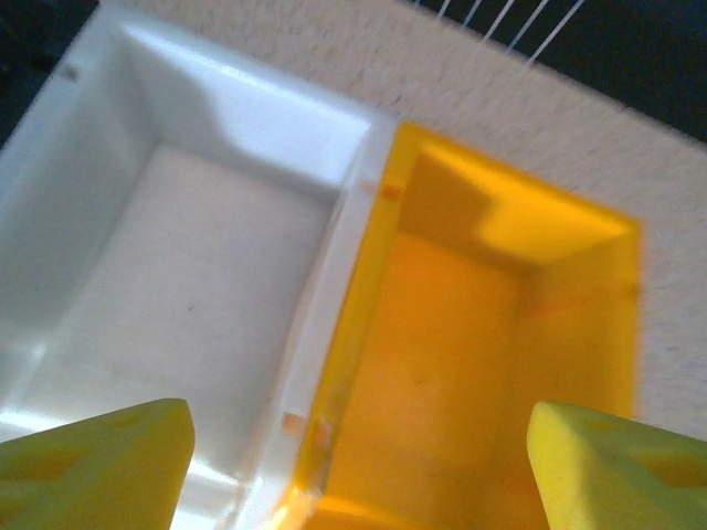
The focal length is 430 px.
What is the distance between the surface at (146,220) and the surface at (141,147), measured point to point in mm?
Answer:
Approx. 36 mm
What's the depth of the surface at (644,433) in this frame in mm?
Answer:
Approx. 72 mm
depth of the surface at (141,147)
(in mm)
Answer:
Approx. 213 mm
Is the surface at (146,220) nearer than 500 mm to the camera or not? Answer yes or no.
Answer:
Yes
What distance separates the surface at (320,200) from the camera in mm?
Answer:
Approx. 239 mm
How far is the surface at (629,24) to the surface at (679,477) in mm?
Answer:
Approx. 299 mm
